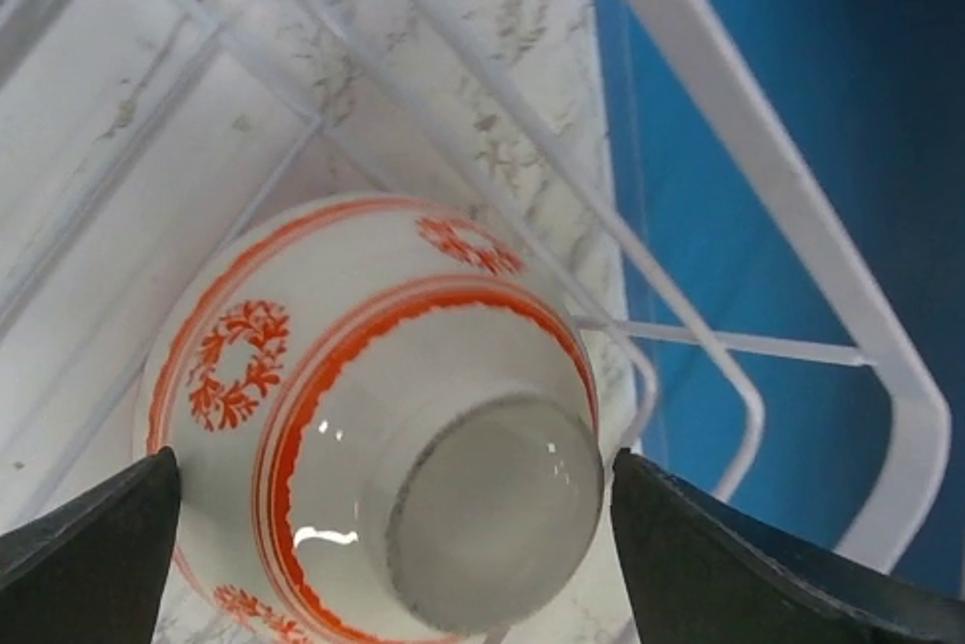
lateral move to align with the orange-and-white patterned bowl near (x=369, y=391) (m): 0.004 to the left
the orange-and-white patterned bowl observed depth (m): 0.130
